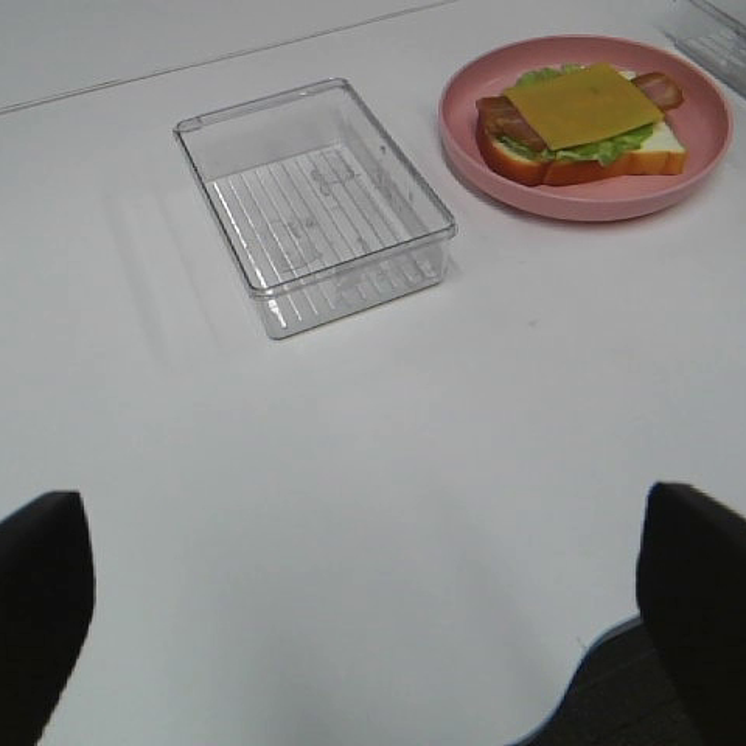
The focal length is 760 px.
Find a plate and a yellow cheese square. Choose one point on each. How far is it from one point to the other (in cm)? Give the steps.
Plate: at (700, 123), depth ≈ 57.2 cm
Yellow cheese square: at (589, 104), depth ≈ 56.2 cm
Offset across the image ≈ 8.5 cm
Depth offset = 57.2 - 56.2 = 1.0 cm
Straight-line distance = √(offset across the image² + depth offset²) = √(8.5² + 1.0²) = 8.6 cm
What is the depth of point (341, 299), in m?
0.473
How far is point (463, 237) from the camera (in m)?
0.528
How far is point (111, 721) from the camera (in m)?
0.335
